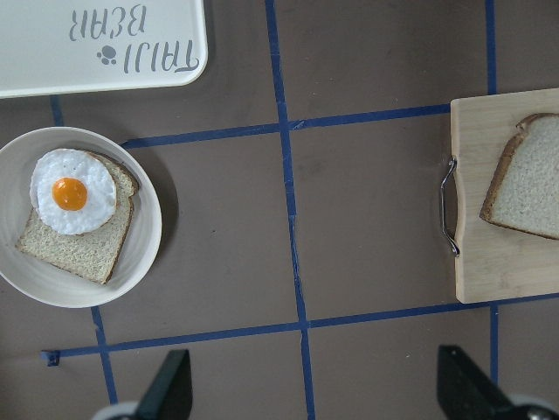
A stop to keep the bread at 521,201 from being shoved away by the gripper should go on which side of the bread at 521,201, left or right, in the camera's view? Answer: right
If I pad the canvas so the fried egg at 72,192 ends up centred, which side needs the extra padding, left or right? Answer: left
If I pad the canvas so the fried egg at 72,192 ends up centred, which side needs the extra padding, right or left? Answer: left
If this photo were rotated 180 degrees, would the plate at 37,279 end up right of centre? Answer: yes
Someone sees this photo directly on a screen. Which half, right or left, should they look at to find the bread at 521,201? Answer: right
